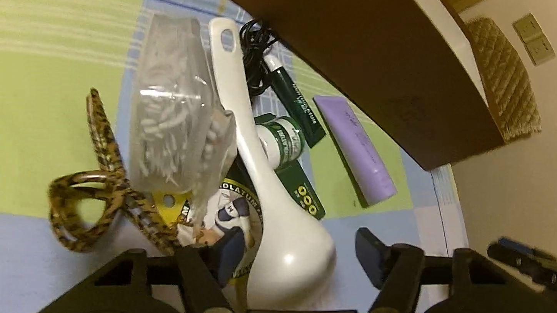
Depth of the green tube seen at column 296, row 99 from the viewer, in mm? Approximately 239 mm.
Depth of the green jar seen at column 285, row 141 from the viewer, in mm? Approximately 189 mm.
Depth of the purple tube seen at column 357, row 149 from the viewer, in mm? Approximately 256 mm.
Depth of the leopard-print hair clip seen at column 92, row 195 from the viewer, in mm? Approximately 124 mm.
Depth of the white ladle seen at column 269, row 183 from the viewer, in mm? Approximately 147 mm.
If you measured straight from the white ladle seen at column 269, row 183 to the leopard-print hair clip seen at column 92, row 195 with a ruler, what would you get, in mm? Straight line: 99 mm.
